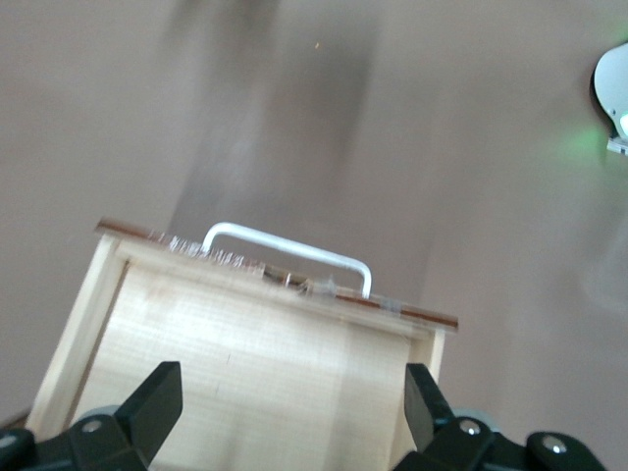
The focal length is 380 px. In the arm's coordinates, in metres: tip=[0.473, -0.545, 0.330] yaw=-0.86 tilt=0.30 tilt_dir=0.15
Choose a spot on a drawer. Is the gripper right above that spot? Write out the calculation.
Drawer: pixel (245, 343)
Where the gripper would land: (273, 339)
Gap right in the image ≈ -0.027 m
Gap up in the image ≈ -0.003 m
Image right, in the arm's axes = (cos(yaw), sin(yaw)) = (cos(-0.86), sin(-0.86)) = (0.652, -0.758)
Image up, in the arm's axes = (-sin(yaw), cos(yaw)) = (0.758, 0.652)
Move = gap right · image right + gap up · image up = -0.027 · (0.652, -0.758) + (-0.003) · (0.758, 0.652) = (-0.020, 0.019) m
Target = tip + move = (0.473, -0.545) + (-0.020, 0.019) = (0.453, -0.526) m
Distance to move = √((-0.020)² + 0.019²) = 0.028 m
Lined up (within 0.02 m)? 0.028 ≥ 0.02, so no
